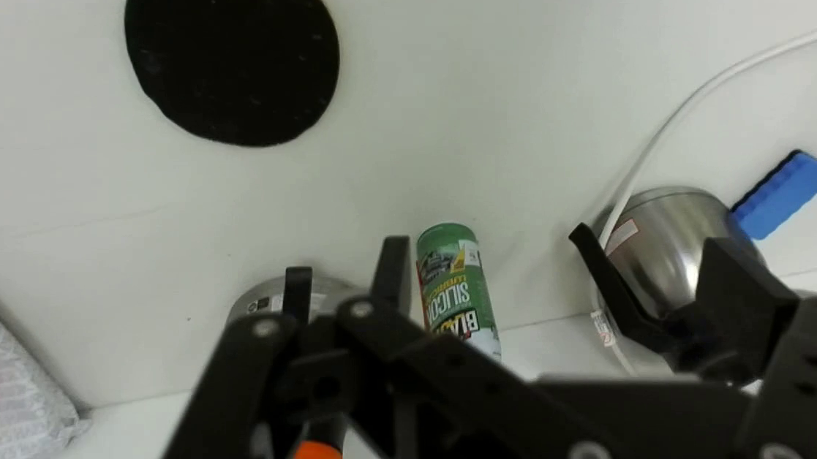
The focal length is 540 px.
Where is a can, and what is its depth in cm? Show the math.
Pixel: (450, 270)
Opposite edges: (422, 301), (487, 287)
Size in the image = √((487 − 422)² + (301 − 287)²) = 66 px
Real size ≈ 6.2 cm
Depth = focal length × real size / size in the image = 540 × 6.2 / 66 = 50.7 cm
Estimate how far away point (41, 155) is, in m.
0.443
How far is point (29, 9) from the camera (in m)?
0.367
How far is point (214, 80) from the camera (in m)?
0.405
